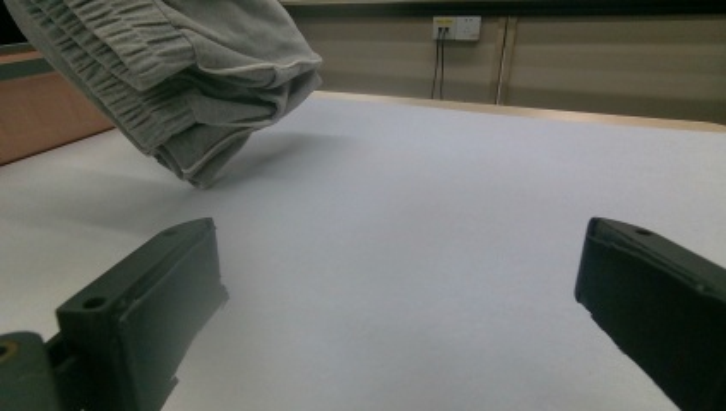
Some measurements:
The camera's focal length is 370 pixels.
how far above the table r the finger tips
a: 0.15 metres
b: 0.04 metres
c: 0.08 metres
c
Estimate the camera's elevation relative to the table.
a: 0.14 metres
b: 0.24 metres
a
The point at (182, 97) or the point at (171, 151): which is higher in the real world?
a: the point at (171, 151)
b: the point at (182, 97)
b
